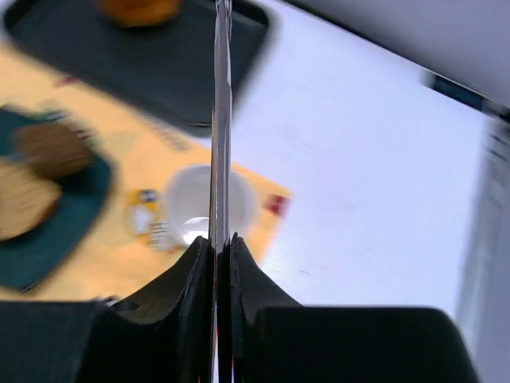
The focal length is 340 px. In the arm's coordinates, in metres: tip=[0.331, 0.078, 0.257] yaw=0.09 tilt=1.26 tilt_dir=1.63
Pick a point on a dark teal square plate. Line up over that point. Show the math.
Dark teal square plate: pixel (18, 263)
Where the gripper would land: (220, 245)
Gap right in the image ≈ -0.195 m
Gap up in the image ≈ 0.033 m, ignoring height (the point only appears below the landing spot because of the viewpoint)
Image right, in the arm's axes = (cos(yaw), sin(yaw)) = (cos(0.09), sin(0.09)) = (0.996, 0.090)
Image up, in the arm's axes = (-sin(yaw), cos(yaw)) = (-0.090, 0.996)
Move = gap right × image right + gap up × image up = -0.195 × (0.996, 0.090) + 0.033 × (-0.090, 0.996) = (-0.197, 0.015) m
New position = tip + move = (0.331, 0.078) + (-0.197, 0.015) = (0.134, 0.093) m
Length of the move = √((-0.197)² + 0.015²) = 0.198 m
Lined up already (within 0.02 m)? 0.198 ≥ 0.02, so no
